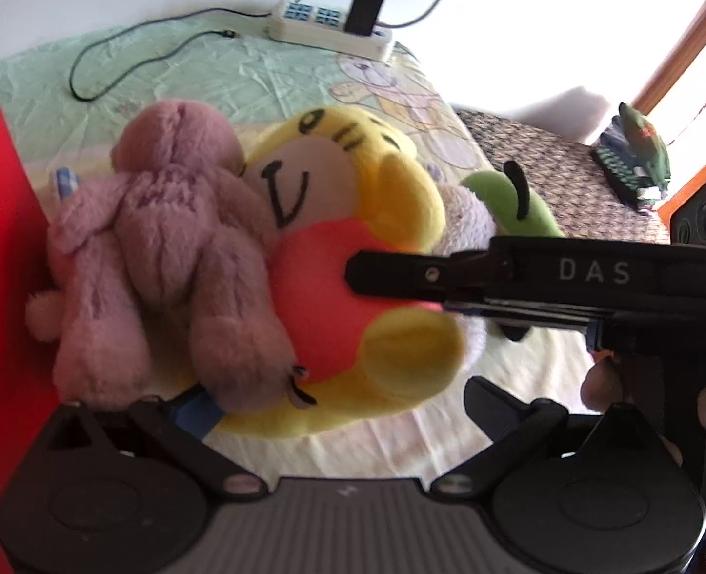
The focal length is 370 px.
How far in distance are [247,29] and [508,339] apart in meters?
0.491

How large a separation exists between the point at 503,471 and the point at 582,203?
0.798m

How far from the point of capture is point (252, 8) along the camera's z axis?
417 mm

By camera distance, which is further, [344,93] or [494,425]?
[344,93]

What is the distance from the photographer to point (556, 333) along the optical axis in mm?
291

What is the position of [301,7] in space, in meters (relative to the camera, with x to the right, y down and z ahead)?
(-0.072, -0.395, 0.399)

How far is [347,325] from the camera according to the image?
0.442ft

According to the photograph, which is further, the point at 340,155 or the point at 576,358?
the point at 576,358

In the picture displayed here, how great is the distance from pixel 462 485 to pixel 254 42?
496mm

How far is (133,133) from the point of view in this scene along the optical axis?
0.136 metres

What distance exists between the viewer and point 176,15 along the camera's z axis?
37.7 centimetres

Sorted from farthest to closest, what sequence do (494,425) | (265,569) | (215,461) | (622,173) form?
(622,173) > (494,425) > (215,461) > (265,569)

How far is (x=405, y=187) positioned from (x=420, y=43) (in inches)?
23.16

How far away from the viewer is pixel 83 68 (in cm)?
28.4

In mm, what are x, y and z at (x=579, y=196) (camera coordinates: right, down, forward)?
(501, -202, 676)

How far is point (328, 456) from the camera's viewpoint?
0.195 meters

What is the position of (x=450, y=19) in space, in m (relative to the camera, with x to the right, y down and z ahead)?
(0.178, -0.490, 0.515)

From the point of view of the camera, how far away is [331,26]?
1.260ft

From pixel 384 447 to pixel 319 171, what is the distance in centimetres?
16.1

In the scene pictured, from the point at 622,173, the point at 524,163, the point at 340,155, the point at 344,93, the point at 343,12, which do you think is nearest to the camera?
the point at 340,155

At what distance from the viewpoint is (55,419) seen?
2.69 inches

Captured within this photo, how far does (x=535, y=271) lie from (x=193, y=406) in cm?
11.4

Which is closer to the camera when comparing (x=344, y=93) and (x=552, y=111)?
(x=344, y=93)
